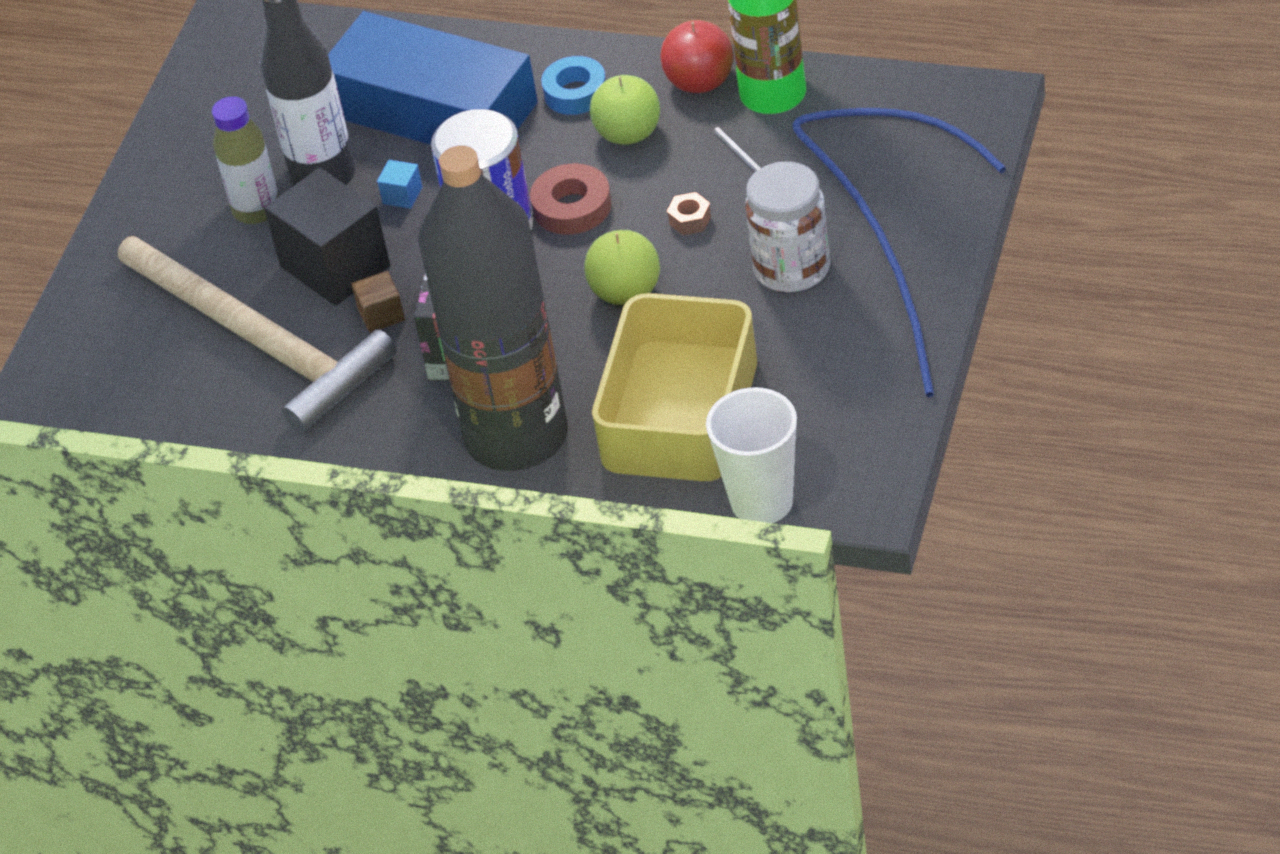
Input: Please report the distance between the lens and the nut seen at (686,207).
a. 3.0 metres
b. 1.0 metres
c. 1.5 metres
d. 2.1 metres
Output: a
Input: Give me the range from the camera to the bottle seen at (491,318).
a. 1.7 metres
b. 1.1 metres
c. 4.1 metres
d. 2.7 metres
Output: d
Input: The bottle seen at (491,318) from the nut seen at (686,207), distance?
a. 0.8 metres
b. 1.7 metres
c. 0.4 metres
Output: c
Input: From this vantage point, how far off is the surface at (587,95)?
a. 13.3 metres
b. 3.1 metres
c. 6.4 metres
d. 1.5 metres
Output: b
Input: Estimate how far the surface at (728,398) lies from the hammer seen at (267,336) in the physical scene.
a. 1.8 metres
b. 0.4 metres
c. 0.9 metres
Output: b
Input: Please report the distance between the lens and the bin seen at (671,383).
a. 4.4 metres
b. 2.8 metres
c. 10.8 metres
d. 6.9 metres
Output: b
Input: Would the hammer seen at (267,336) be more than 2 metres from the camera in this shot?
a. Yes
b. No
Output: a
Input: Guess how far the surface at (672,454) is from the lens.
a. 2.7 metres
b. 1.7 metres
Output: a
